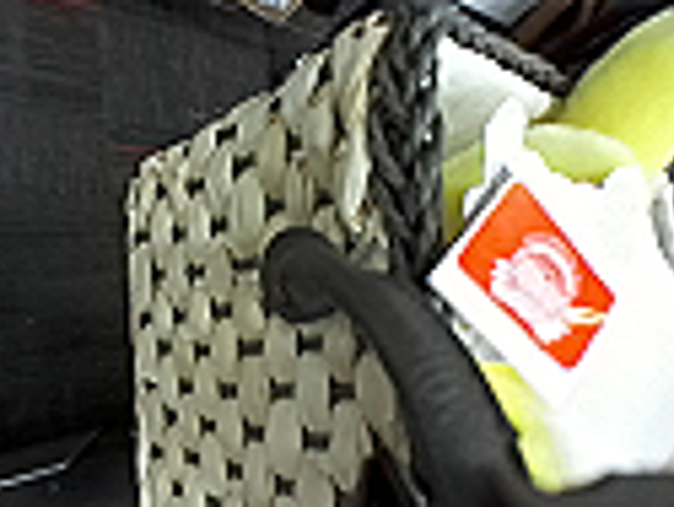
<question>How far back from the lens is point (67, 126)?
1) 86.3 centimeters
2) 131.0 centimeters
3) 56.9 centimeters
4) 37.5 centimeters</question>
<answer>1</answer>
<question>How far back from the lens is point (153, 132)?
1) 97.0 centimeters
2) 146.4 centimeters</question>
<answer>1</answer>
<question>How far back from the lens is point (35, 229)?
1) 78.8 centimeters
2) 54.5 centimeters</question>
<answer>1</answer>
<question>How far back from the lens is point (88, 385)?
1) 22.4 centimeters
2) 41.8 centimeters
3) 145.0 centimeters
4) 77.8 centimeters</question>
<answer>4</answer>
